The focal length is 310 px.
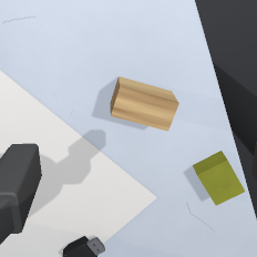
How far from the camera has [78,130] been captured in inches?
8.74

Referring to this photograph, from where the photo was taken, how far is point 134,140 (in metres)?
0.229

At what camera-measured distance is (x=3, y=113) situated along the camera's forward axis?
0.211 metres

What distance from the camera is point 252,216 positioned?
0.878 feet

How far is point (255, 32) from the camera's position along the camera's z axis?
908 millimetres

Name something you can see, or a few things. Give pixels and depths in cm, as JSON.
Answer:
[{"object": "block", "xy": [143, 104], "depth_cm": 19.1}, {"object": "plug", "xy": [82, 252], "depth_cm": 25.9}]

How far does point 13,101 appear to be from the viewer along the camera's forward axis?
0.681ft

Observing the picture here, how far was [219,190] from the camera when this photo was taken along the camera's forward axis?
0.779 ft
